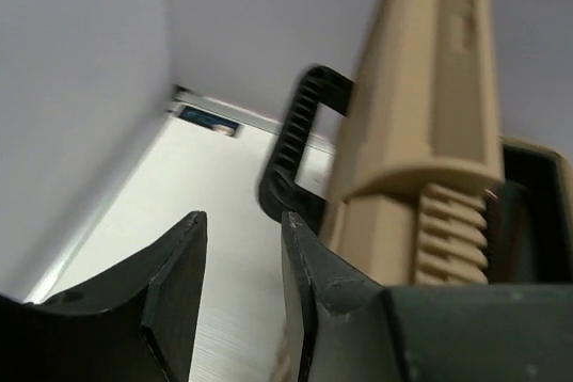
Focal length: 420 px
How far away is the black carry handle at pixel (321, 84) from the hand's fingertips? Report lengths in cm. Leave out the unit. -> 21.6
